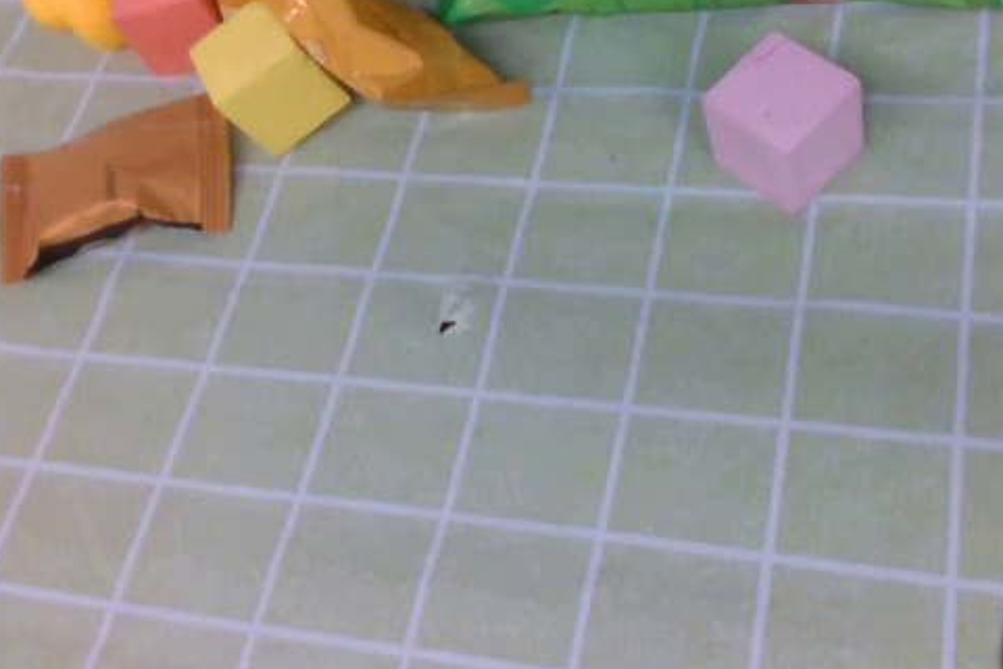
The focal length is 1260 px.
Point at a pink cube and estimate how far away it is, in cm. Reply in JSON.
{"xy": [785, 111], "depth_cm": 38.1}
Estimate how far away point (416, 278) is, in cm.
41.9
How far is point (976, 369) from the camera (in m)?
0.363
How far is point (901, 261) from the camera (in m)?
0.386
